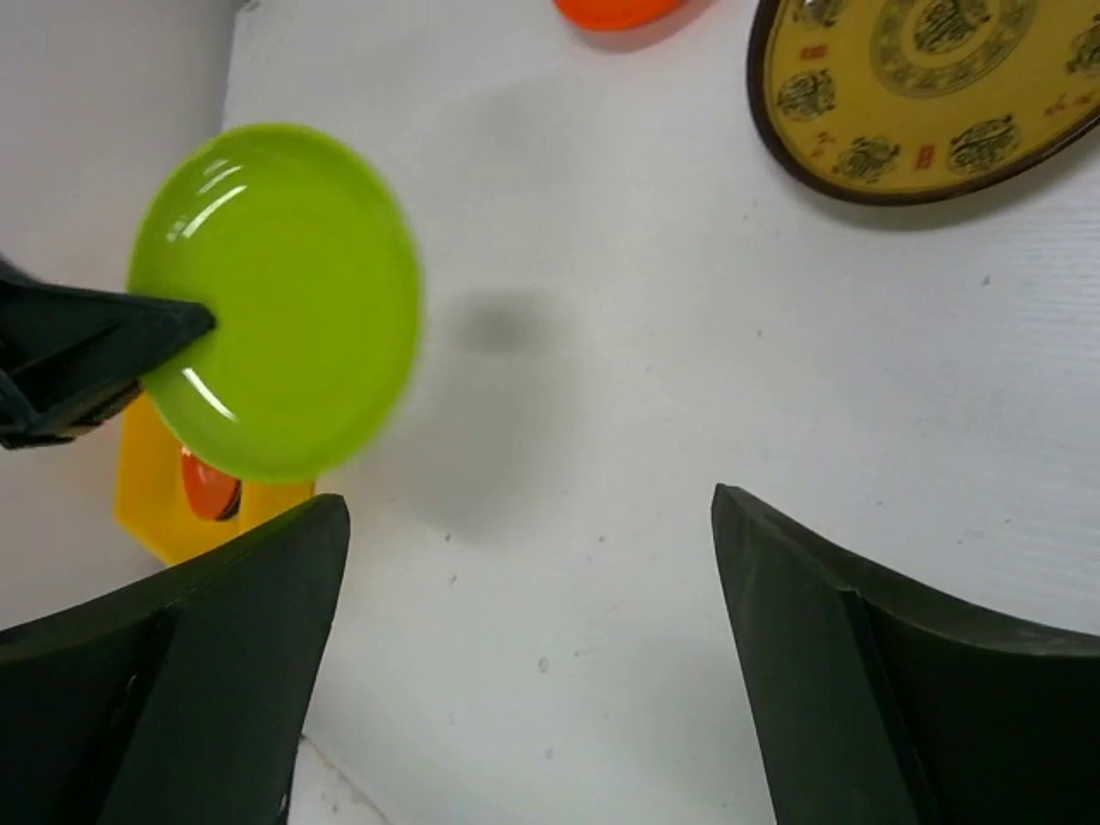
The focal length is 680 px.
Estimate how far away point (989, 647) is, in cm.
6.1
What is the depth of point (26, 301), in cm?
29.1
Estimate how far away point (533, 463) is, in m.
0.39
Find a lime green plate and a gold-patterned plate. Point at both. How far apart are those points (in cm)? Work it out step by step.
Lime green plate: pixel (277, 231), depth ≈ 29.9 cm
Gold-patterned plate: pixel (891, 102), depth ≈ 25.8 cm
Difference in the image plane ≈ 25.5 cm
Depth difference = 29.9 - 25.8 = 4.1 cm
Straight-line distance = √(difference in the image plane² + depth difference²) = √(25.5² + 4.1²) = 25.8 cm
